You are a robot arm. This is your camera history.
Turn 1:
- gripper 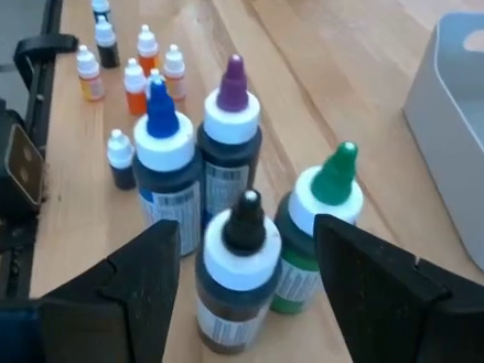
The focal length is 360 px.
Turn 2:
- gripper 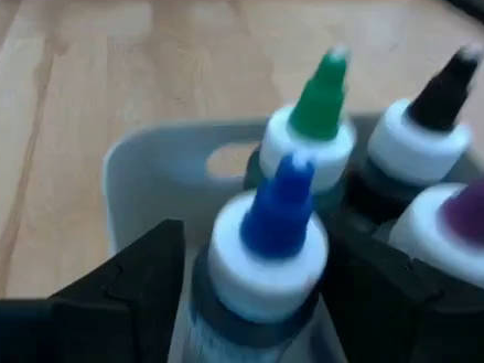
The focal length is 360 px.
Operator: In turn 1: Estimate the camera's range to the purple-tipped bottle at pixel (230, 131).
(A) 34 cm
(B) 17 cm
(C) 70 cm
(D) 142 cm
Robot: B
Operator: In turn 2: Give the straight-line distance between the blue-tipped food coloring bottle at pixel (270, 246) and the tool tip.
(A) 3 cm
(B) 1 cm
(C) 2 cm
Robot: A
